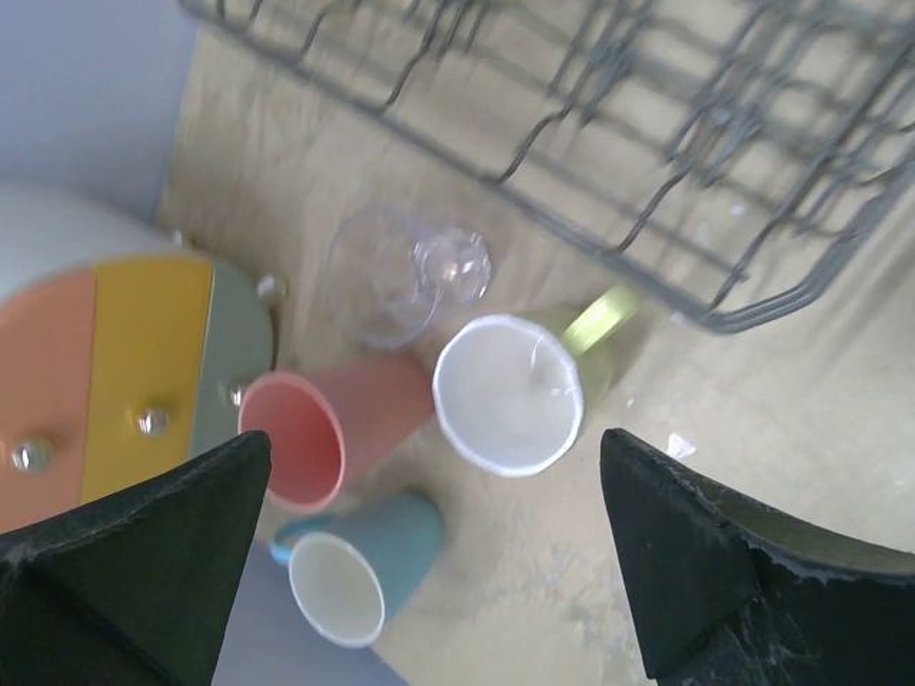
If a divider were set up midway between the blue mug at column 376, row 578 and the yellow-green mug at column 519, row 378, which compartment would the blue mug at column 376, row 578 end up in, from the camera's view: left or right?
left
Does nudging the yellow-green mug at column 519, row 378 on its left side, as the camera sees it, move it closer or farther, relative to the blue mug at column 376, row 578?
farther
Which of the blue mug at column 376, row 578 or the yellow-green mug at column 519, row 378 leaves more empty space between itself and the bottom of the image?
the yellow-green mug
